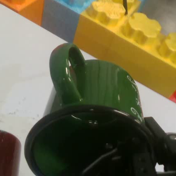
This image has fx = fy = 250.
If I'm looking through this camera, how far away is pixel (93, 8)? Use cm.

102.9 centimeters

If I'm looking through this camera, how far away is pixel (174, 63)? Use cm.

98.4 centimeters

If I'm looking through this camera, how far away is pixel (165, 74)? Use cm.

101.4 centimeters

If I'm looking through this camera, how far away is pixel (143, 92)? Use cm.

65.2 centimeters

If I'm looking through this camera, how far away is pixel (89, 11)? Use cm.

105.0 centimeters

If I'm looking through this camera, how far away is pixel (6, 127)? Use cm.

49.4 centimeters

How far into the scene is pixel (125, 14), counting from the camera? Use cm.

111.8 centimeters

